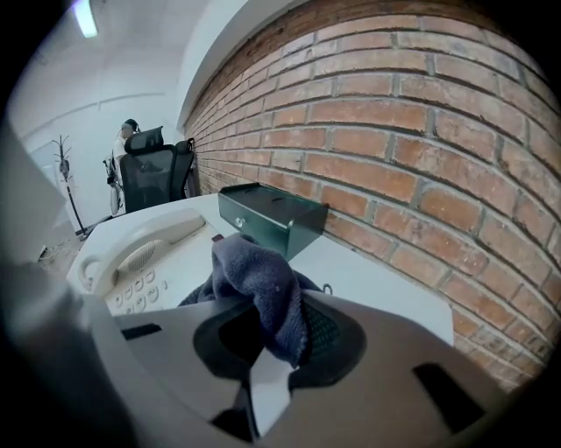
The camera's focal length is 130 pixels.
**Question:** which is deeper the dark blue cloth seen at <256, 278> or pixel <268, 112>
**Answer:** pixel <268, 112>

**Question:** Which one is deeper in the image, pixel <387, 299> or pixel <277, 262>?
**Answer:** pixel <387, 299>

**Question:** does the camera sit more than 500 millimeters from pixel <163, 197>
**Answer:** yep

